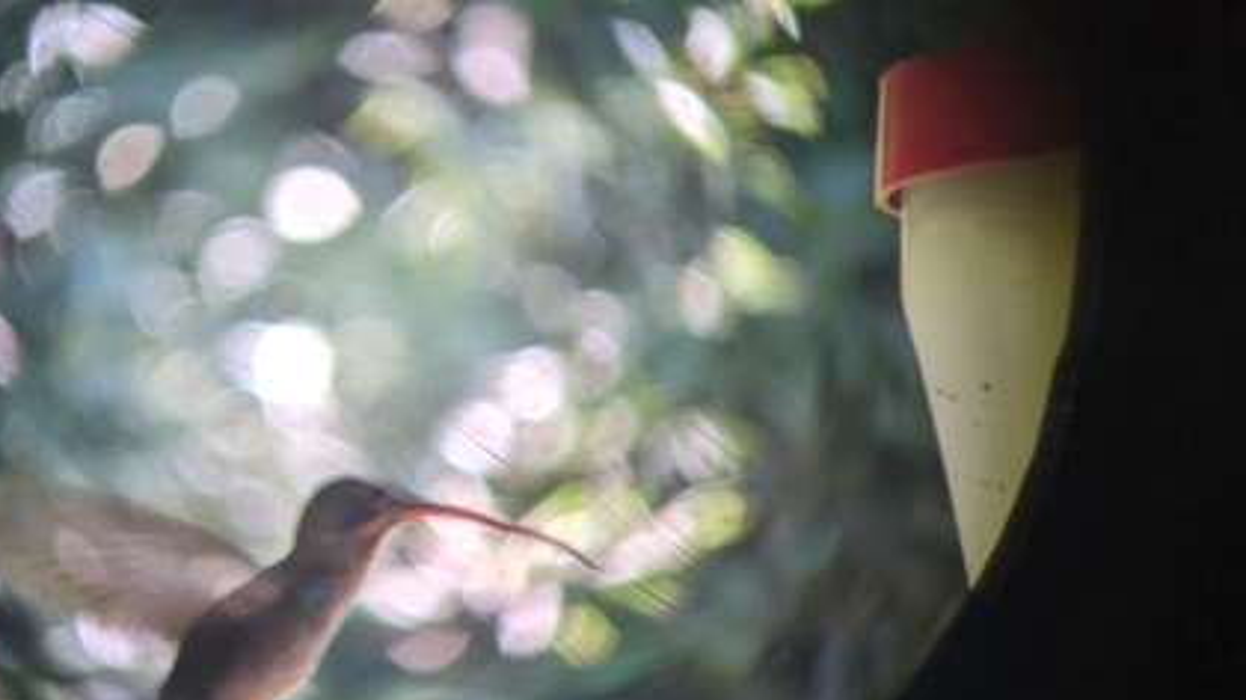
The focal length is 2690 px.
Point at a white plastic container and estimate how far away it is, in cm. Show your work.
Location: (980, 262)
Edges: (974, 54), (980, 570)
Size in pixels = sqrt((980 - 974)^2 + (570 - 54)^2) = 516 px
Real size ≈ 10.1 cm
Distance from the camera = focal length * real size / size in pixels = 2690 * 10.1 / 516 = 52.7 cm
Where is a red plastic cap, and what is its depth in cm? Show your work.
Location: (965, 117)
Edges: (876, 140), (1069, 90)
Size in pixels = sqrt((1069 - 876)^2 + (140 - 90)^2) = 199 px
Real size ≈ 3.8 cm
Distance from the camera = focal length * real size / size in pixels = 2690 * 3.8 / 199 = 51.4 cm
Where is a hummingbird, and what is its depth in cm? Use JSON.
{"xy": [215, 603], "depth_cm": 50.9}
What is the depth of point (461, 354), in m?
0.494
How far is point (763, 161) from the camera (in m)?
0.504
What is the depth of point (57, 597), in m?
0.517
